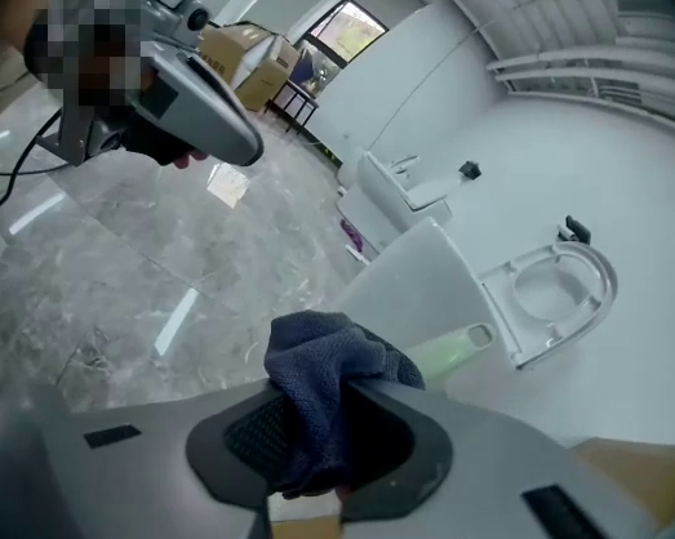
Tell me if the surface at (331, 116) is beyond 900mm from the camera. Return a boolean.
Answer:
true
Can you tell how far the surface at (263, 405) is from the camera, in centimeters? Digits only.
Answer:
6.4
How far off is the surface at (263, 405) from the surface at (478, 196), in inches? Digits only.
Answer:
72.5
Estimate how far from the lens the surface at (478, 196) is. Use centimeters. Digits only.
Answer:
134.6
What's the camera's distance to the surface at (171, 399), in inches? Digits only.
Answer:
8.6
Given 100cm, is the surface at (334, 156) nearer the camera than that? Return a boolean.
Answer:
false
